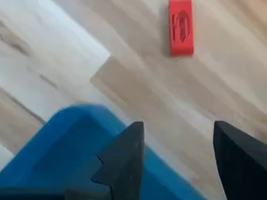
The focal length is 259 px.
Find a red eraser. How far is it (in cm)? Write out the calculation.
Position in the image: (180, 25)
Edge pixels: (168, 27), (193, 26)
Span in the image = √((193 - 168)² + (27 - 26)²) = 25 px
Physical span ≈ 2.2 cm
Depth = focal length × physical span / span in the image = 259 × 2.2 / 25 = 22.8 cm
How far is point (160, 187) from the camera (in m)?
0.25
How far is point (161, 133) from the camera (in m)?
0.24
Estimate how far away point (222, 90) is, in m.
0.24
